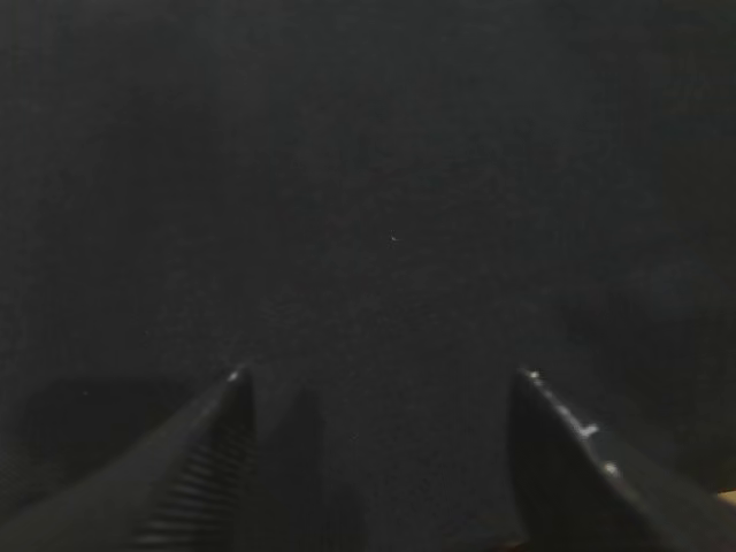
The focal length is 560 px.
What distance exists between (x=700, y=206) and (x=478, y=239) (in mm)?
146

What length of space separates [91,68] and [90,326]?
191mm

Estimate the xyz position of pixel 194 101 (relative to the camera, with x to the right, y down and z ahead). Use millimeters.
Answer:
(-114, -102, 373)

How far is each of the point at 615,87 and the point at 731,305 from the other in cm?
17.0

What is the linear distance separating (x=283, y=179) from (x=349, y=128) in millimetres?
59

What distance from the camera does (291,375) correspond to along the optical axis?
0.930 ft

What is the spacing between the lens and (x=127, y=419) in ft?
0.879

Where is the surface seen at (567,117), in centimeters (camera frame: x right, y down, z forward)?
(13.5, -9.4, 38.5)

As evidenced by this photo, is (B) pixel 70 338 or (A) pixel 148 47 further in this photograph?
(A) pixel 148 47

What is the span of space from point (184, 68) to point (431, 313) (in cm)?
24.0

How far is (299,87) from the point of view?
1.262ft

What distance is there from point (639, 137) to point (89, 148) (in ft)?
1.159

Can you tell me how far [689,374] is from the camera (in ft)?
0.987

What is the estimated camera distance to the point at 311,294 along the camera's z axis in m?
0.306

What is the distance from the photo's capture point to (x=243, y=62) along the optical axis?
394 millimetres

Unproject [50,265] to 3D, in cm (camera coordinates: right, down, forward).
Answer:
(-17.1, 0.4, 30.6)

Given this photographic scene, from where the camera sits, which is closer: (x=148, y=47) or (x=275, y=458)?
(x=275, y=458)

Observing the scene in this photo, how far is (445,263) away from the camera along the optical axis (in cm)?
32.1

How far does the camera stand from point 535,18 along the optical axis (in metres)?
0.437

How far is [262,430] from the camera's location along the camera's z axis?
0.270 metres
